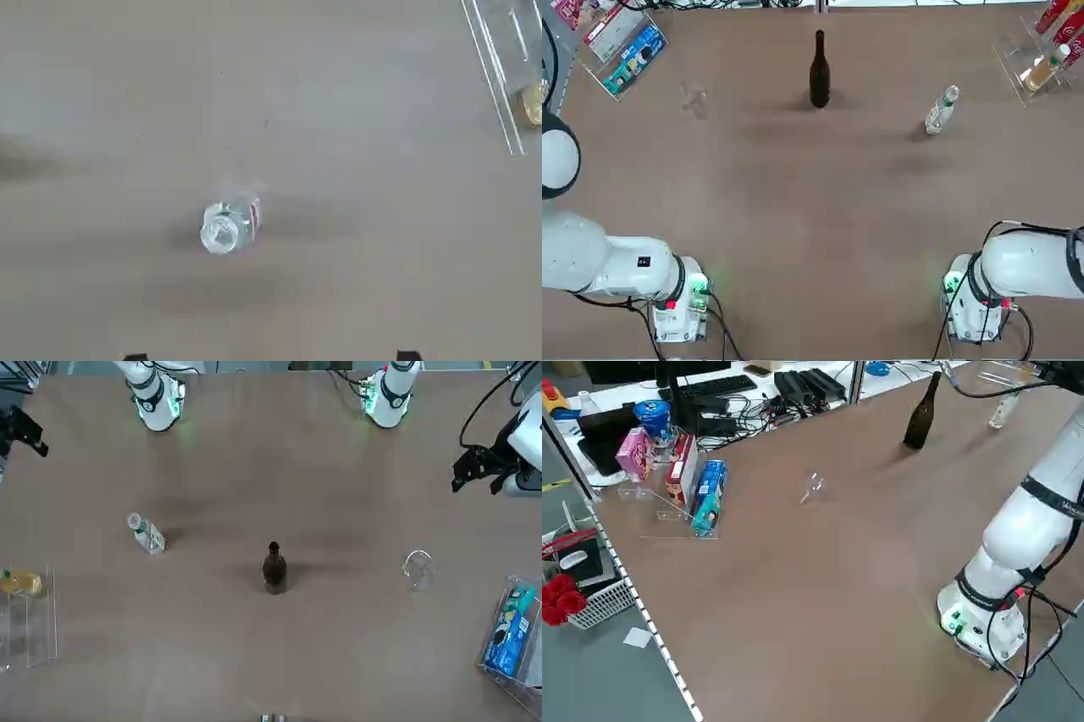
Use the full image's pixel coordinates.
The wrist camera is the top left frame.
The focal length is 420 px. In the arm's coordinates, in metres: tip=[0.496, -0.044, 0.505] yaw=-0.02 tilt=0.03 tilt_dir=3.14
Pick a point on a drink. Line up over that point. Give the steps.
Drink: at (230, 225)
Going straight down, the gripper lands at: (303, 206)
Gap right in the picture ≈ -0.078 m
Gap up in the picture ≈ -0.001 m
Picture right, in the arm's axes = (cos(yaw), sin(yaw)) = (cos(-0.02), sin(-0.02)) = (1.000, -0.020)
Picture up, in the arm's axes = (-sin(yaw), cos(yaw)) = (0.020, 1.000)
Move = gap right · picture right + gap up · picture up = -0.078 · (1.000, -0.020) + (-0.001) · (0.020, 1.000) = (-0.078, 0.001) m
New position = tip + move = (0.496, -0.044) + (-0.078, 0.001) = (0.418, -0.043) m
Distance to move = √((-0.078)² + 0.001²) = 0.078 m
Lined up before the move (within 0.02 m)? 0.078 ≥ 0.02, so no
